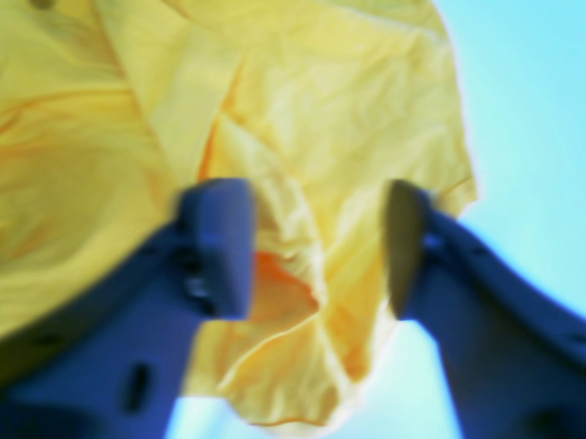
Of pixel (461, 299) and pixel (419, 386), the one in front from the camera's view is pixel (461, 299).
